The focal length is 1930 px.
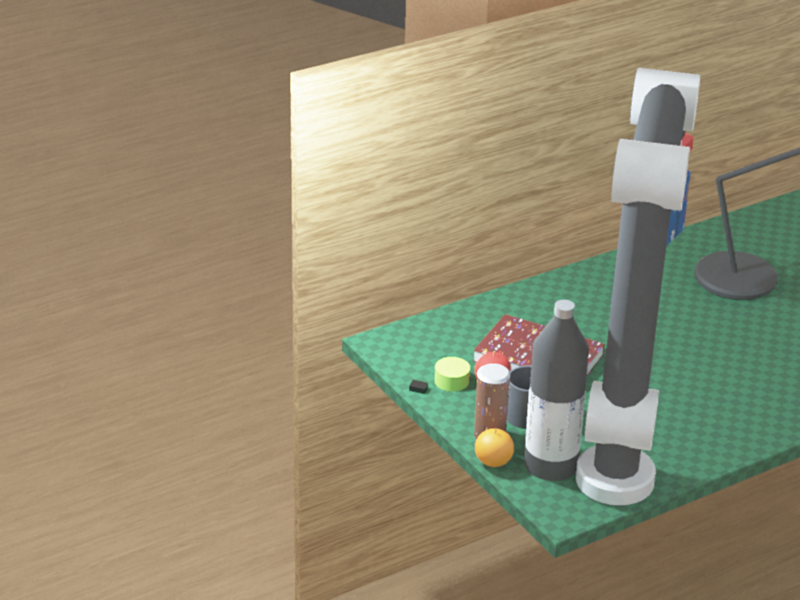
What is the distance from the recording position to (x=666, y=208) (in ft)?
9.429

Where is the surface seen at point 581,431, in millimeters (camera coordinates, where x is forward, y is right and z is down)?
(3105, 292, 211)

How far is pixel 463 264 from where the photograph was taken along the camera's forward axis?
372.1 centimetres

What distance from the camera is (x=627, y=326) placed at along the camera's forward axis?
2946mm

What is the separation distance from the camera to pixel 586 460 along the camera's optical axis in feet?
10.194

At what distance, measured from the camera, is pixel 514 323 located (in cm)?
345.4

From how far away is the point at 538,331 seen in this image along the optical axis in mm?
3435

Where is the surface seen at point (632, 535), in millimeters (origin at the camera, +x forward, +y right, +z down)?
(4177, 502, 509)

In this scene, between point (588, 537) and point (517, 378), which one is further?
point (517, 378)

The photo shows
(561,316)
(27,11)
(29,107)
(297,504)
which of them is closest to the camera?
(561,316)

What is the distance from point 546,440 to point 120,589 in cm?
128.1

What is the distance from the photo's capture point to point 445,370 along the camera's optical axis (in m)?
3.315

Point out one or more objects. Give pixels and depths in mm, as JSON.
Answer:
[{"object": "can", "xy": [491, 399], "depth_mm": 3134}, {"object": "cap", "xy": [452, 374], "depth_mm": 3305}]

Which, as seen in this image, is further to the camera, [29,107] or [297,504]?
[29,107]

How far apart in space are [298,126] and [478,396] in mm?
581

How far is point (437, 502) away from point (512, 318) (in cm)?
68.5

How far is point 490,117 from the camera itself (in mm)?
3573

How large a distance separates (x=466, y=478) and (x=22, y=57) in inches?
104.33
